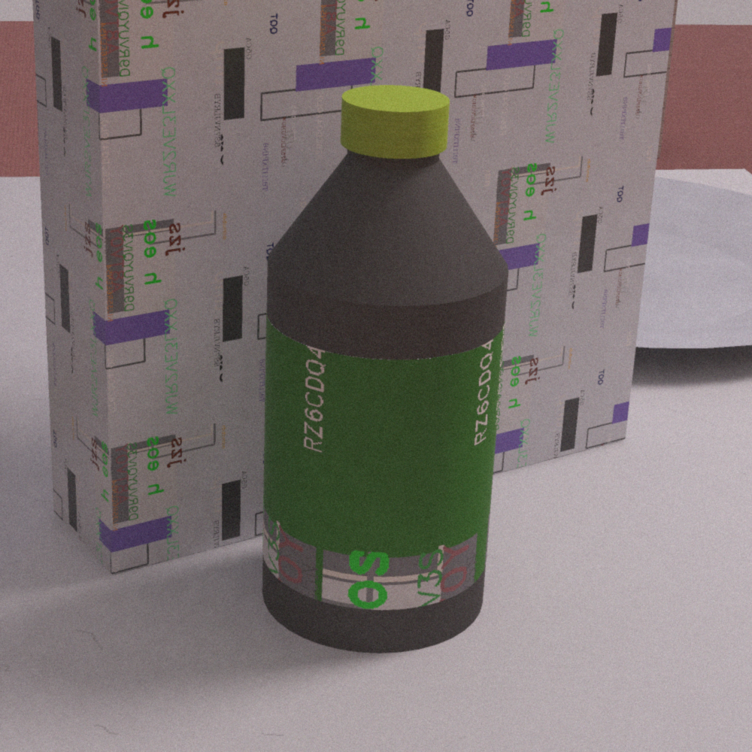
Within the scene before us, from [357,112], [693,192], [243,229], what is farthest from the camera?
[693,192]

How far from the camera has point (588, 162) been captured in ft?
1.867

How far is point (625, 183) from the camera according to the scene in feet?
1.910

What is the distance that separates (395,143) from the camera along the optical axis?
44.8 centimetres

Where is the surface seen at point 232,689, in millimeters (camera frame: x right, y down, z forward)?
(-41, 89, 469)

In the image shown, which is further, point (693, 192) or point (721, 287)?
point (693, 192)

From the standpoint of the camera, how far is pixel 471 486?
18.94 inches

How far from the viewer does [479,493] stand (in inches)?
19.16

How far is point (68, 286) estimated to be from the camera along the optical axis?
509 millimetres

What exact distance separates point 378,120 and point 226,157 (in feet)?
0.209

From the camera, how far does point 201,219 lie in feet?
1.620

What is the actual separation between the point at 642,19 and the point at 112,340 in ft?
0.697

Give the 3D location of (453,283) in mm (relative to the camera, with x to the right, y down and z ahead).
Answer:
(21, -25, 451)

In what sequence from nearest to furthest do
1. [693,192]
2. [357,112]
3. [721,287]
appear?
[357,112]
[721,287]
[693,192]

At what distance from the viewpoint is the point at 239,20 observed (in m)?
0.476

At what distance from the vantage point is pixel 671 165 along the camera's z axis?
3907 mm

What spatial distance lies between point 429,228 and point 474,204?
3.92 inches

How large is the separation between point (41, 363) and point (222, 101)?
226 millimetres

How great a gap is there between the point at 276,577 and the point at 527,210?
0.156 metres

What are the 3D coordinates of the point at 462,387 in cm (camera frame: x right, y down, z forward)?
(2.4, 0.3, 46.3)

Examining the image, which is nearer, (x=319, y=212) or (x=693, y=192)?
(x=319, y=212)

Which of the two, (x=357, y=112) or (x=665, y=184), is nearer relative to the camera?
(x=357, y=112)

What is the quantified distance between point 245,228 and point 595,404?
0.174 m
